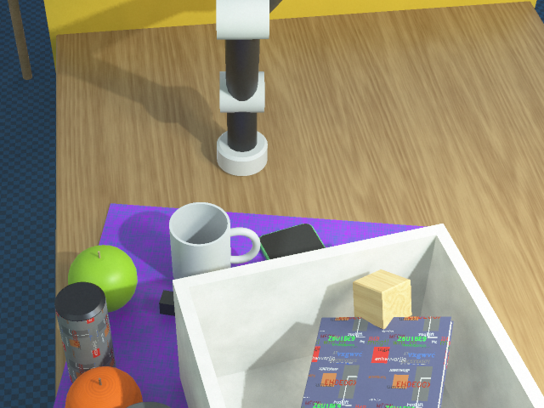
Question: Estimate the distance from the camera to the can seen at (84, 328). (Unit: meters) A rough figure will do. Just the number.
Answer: 1.04

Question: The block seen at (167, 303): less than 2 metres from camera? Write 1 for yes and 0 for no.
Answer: 1

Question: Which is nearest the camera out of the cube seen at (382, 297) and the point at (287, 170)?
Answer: cube seen at (382, 297)

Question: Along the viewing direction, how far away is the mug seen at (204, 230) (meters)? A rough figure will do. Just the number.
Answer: 1.24

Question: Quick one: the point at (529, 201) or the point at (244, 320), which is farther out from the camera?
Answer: point at (529, 201)

